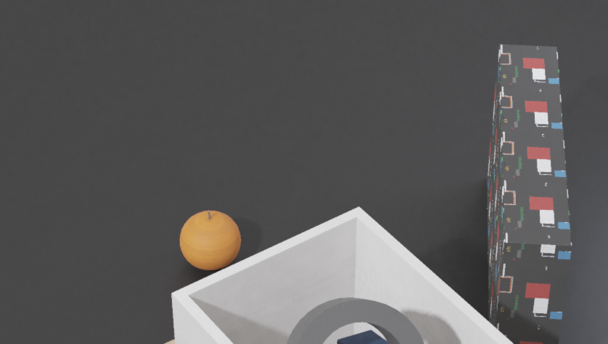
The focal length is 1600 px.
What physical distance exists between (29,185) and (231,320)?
1.386ft

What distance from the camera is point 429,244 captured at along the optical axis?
5.512 ft

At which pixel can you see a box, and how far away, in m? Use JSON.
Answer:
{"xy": [528, 198], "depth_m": 1.461}

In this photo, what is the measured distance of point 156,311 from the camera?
1603mm

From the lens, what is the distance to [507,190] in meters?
1.470

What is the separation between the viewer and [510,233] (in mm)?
1423

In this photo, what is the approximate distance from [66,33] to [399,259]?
72.9 centimetres

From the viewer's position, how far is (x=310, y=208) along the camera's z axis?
1726 millimetres

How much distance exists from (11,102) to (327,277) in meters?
0.569

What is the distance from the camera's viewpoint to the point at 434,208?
67.96 inches

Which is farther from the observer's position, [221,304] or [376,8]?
[376,8]

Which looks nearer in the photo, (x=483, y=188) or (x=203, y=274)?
(x=203, y=274)

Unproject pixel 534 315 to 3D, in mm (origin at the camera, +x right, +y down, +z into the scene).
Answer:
(211, 131, 1467)

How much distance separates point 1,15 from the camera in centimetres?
201.9

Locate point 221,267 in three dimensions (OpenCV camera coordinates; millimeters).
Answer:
(-84, 98, 1635)

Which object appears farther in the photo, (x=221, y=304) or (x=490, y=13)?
(x=490, y=13)

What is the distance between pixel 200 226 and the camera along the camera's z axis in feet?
5.310

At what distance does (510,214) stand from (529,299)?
80 mm
